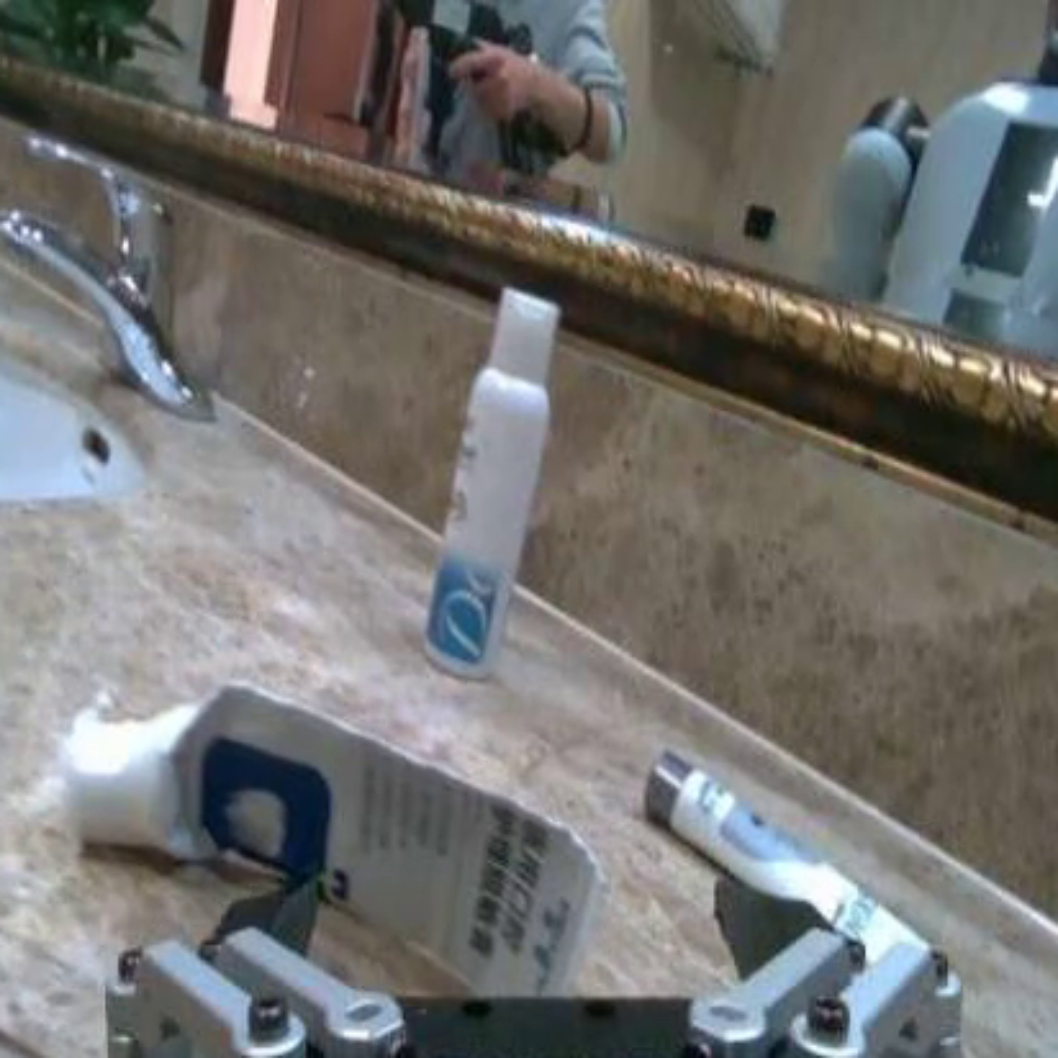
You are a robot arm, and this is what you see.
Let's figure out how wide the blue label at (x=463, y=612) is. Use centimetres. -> 3.1 centimetres
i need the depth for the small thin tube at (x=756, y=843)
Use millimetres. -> 327 millimetres
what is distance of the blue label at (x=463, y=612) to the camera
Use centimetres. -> 40.7 centimetres
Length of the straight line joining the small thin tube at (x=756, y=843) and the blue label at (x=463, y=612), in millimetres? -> 156 millimetres
